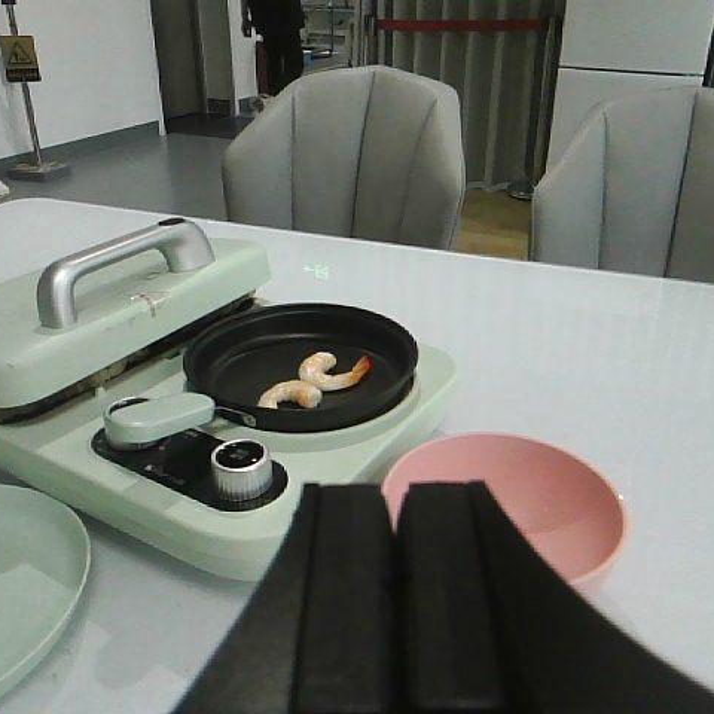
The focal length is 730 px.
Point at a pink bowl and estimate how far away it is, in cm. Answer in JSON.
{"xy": [568, 512], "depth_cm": 42.0}
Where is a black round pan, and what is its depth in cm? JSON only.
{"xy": [255, 350], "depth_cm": 56.2}
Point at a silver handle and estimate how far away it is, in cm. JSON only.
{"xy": [179, 238], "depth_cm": 53.3}
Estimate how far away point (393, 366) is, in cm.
53.1
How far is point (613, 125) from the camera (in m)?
1.224
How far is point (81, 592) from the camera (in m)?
0.383
